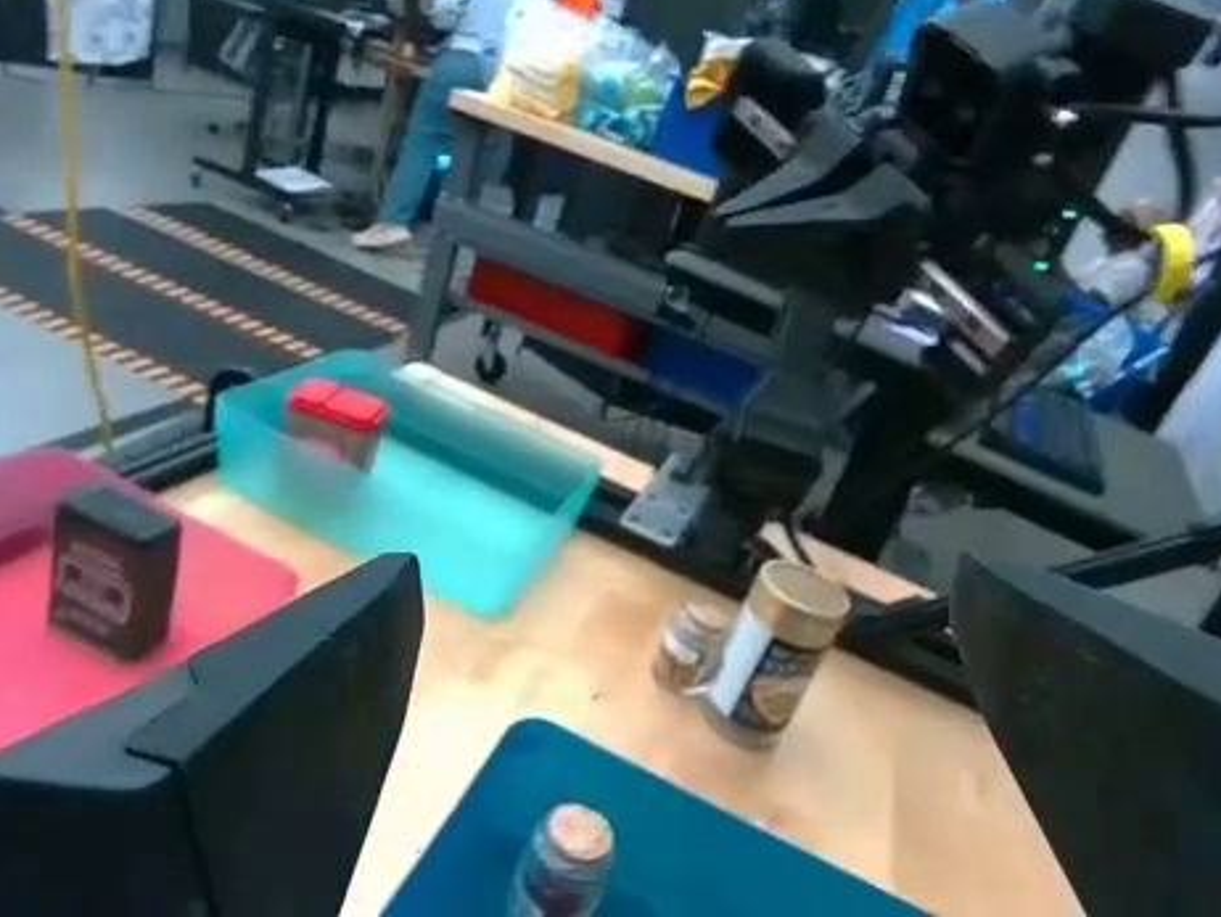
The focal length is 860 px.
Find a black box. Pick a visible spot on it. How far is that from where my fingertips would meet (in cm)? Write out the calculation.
Where the fingertips would meet: pixel (676, 599), depth ≈ 11.0 cm
Black box: pixel (117, 535), depth ≈ 42.6 cm
Ahead = object depth - fingertip depth = 42.6 - 11.0 = 31.6 cm
Right of the fingertips ≈ -25.0 cm
Down from the fingertips ≈ 2.4 cm
Total distance = sqrt(ahead^2 + right^2 + down^2) = sqrt(31.6^2 + (-25.0)^2 + 2.4^2) = 40.4 cm
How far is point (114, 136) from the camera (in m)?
4.69
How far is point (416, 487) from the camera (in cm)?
71.6
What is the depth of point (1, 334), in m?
2.46
